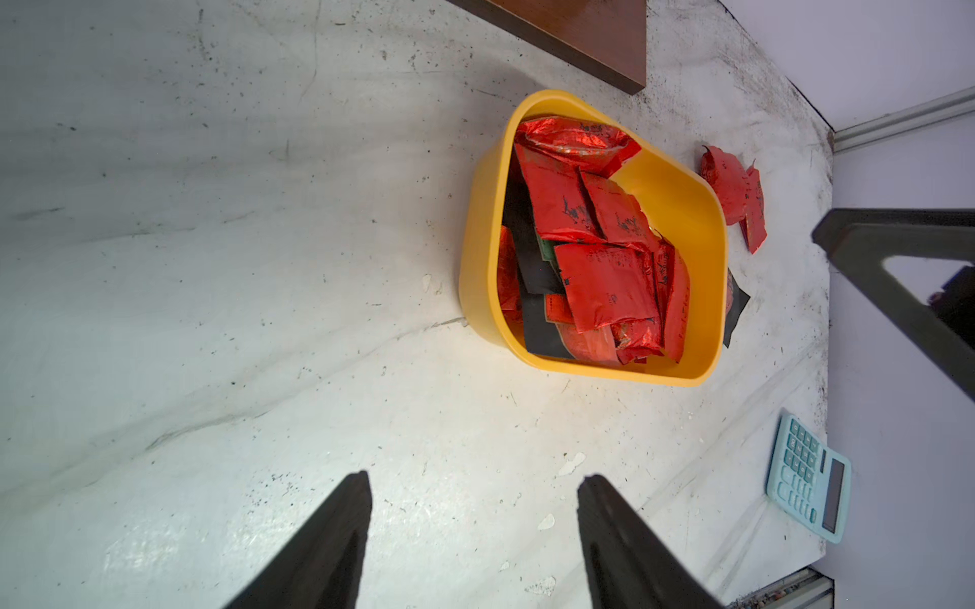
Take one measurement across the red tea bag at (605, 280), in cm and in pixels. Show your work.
True size ≈ 5.2 cm
Edges: (598, 245), (614, 322)
Size in the image = √((614 - 598)² + (322 - 245)²) = 79 px
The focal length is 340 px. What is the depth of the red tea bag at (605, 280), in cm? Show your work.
Distance = focal length · true size / size in the image = 340 · 5.2 / 79 = 22.4 cm
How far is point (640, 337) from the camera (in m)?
0.262
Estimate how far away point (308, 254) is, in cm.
20.0
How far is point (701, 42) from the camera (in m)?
0.420
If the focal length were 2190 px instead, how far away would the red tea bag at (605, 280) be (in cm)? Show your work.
Distance = focal length · true size / size in the image = 2190 · 5.2 / 79 = 144.2 cm
